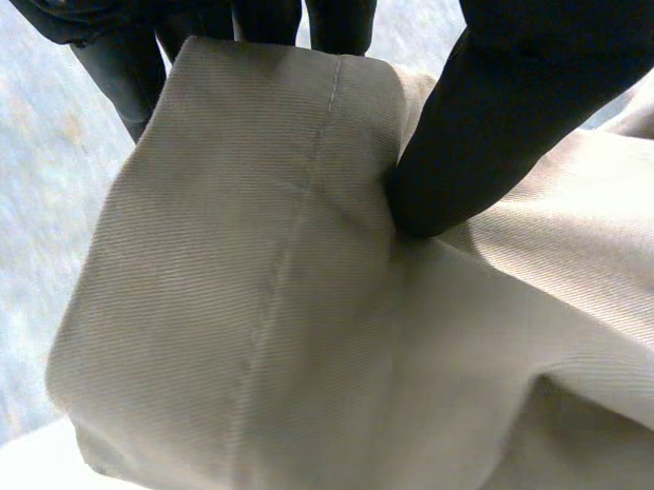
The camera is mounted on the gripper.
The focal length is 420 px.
Give me the range from the camera to the surface at x=446, y=43.
0.835 m.
Tell me how far it is between the surface at x=43, y=232 and the surface at x=27, y=418.
0.282 m or so.
i need the depth for the surface at x=20, y=335
About 0.600 m from the camera.
Which of these two is further from the camera: the surface at x=43, y=232, the surface at x=380, y=25?
The surface at x=380, y=25 is the more distant one.
